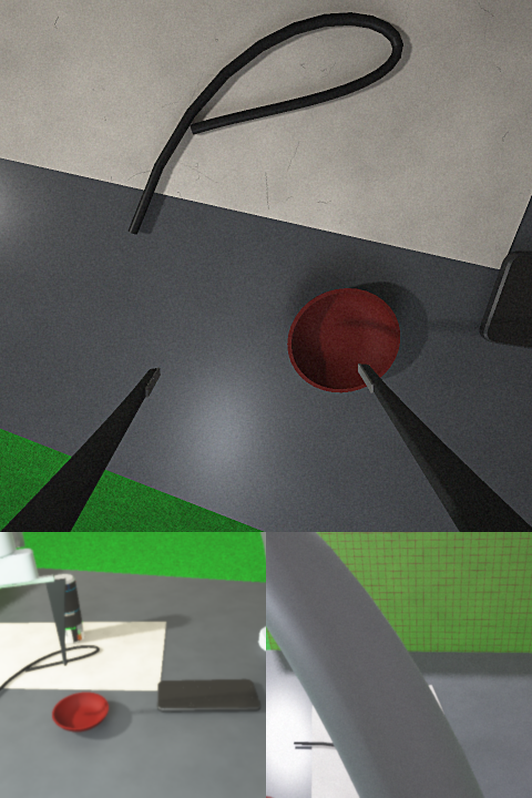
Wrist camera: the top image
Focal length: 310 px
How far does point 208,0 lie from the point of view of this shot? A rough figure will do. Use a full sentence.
Seen from the camera, point 208,0 lies at a depth of 8 in.
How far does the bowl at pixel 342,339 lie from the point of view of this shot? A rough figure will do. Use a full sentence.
Seen from the camera, the bowl at pixel 342,339 lies at a depth of 10 in.
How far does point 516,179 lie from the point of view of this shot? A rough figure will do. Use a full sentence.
Seen from the camera, point 516,179 lies at a depth of 9 in.
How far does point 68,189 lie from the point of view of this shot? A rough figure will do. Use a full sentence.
Seen from the camera, point 68,189 lies at a depth of 9 in.
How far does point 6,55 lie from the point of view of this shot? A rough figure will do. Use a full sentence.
Seen from the camera, point 6,55 lies at a depth of 8 in.
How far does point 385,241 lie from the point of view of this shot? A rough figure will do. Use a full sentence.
Seen from the camera, point 385,241 lies at a depth of 9 in.
